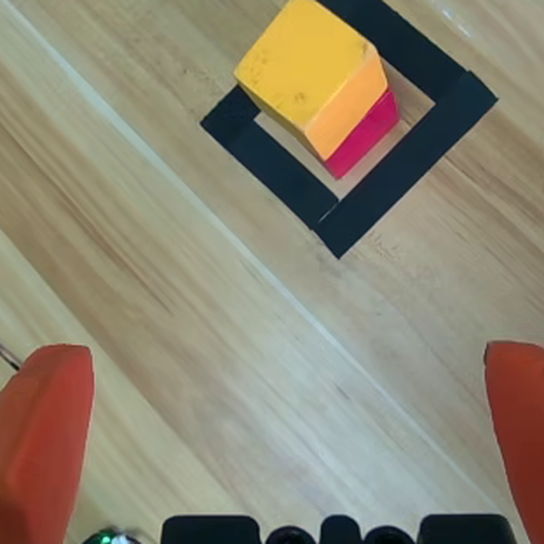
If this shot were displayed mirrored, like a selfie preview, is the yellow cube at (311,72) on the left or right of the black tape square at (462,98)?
right
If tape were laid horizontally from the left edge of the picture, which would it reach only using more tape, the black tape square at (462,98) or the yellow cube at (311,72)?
the black tape square
